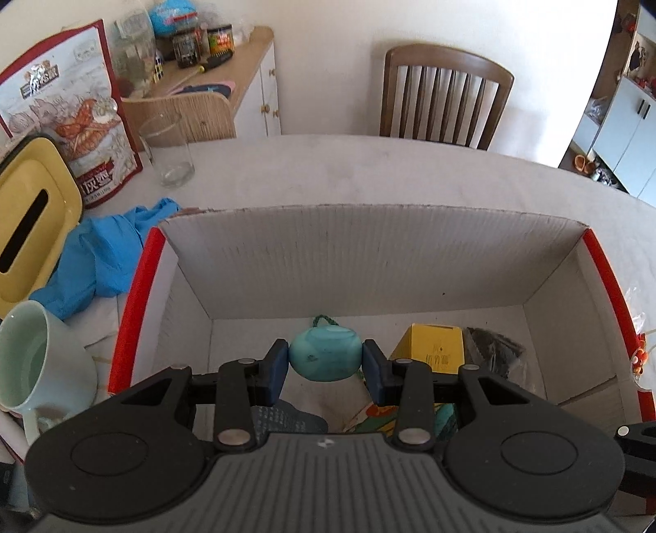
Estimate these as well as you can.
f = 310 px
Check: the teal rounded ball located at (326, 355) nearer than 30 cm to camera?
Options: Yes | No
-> Yes
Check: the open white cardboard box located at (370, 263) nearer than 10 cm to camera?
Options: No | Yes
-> No
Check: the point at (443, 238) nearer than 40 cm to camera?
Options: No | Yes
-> Yes
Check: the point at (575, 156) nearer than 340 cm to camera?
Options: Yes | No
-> Yes
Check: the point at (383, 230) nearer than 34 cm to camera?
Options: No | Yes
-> Yes
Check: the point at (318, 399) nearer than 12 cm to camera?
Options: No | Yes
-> No
